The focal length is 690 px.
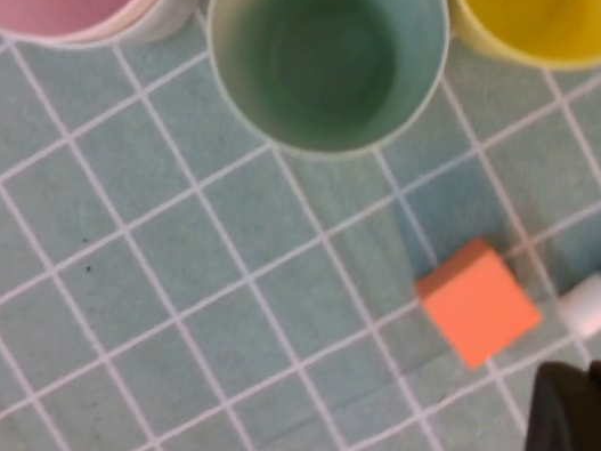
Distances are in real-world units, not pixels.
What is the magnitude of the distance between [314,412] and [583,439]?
25.1 cm

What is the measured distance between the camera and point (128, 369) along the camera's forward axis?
0.329 metres

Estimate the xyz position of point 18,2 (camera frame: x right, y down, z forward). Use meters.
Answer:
(-0.092, -0.073, 0.227)

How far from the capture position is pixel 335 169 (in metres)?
0.310

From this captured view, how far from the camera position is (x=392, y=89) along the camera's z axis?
0.949 ft

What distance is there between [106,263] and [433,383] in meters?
0.162

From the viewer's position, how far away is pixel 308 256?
12.46 inches

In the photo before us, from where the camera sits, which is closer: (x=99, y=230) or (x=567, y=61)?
(x=567, y=61)

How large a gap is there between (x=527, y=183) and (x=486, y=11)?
3.01 inches

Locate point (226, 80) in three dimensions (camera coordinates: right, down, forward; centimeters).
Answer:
(-2.5, -5.0, 23.5)

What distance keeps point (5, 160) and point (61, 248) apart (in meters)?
0.047

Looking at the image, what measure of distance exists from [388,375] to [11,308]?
18.0cm

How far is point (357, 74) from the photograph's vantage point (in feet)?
0.986

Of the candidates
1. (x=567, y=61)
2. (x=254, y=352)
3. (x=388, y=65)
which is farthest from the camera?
(x=254, y=352)

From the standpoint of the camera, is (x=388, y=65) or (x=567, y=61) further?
(x=388, y=65)

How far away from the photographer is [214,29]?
225mm

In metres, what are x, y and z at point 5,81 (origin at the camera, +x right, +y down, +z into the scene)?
(-0.132, -0.064, 0.310)

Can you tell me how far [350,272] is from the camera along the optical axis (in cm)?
31.7

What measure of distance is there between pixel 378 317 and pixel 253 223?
7.3cm

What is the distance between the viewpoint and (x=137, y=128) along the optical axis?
0.310 m

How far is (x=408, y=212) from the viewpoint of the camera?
1.022ft

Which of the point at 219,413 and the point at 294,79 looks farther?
the point at 219,413

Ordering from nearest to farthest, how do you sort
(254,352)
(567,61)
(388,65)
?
(567,61), (388,65), (254,352)
